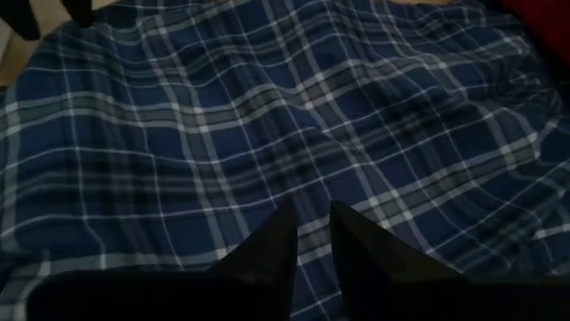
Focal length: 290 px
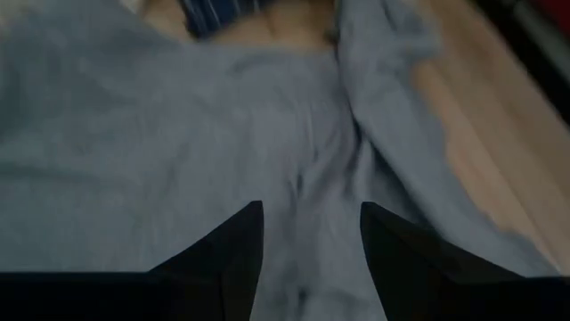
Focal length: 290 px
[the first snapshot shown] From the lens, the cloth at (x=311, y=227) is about 19.7 cm away.
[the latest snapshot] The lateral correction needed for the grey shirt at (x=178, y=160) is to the left.
